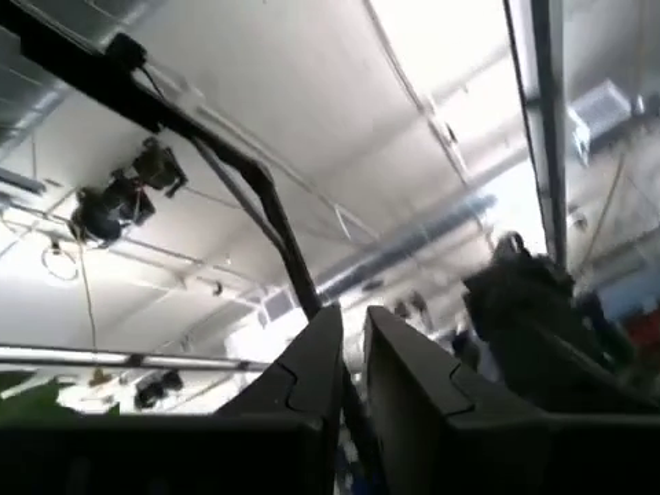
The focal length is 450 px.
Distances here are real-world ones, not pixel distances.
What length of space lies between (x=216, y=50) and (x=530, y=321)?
8.075 feet

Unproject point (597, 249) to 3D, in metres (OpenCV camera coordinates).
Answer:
(2.881, 0.022, 4.870)

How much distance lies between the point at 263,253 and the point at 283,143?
123.7cm

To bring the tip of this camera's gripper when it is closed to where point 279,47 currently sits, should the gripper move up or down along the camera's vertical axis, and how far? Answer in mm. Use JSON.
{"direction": "up", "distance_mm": 1134}

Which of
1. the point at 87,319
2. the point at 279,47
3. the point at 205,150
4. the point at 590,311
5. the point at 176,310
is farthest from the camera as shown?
the point at 176,310

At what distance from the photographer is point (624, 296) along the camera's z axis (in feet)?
15.830

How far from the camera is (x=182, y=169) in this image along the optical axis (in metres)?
2.905

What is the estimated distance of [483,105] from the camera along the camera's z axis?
3.369 m

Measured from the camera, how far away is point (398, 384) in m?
0.081

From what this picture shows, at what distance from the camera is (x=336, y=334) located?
0.089 meters

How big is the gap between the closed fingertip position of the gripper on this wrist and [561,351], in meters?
0.224

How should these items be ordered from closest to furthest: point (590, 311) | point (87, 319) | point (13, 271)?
point (590, 311) → point (13, 271) → point (87, 319)

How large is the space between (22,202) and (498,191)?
364.2 cm

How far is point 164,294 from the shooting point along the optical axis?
3807mm

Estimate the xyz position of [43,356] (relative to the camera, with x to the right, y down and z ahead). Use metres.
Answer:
(-1.642, 0.625, 2.453)

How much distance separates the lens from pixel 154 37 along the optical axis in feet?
7.265

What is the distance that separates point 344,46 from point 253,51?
53.9 centimetres

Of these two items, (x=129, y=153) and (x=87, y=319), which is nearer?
(x=129, y=153)

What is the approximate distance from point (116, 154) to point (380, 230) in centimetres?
250.6

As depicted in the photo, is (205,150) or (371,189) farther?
(371,189)

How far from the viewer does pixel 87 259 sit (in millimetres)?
3097

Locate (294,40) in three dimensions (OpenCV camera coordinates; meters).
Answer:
(-0.196, -1.152, 2.468)

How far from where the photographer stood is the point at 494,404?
2.42 inches

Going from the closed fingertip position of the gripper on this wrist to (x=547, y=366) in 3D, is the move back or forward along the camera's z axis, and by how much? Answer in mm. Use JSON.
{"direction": "forward", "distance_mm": 171}

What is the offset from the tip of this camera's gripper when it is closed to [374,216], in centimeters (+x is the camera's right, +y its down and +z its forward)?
(40.2, -30.4, 400.6)

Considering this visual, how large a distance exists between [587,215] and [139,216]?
14.095 feet
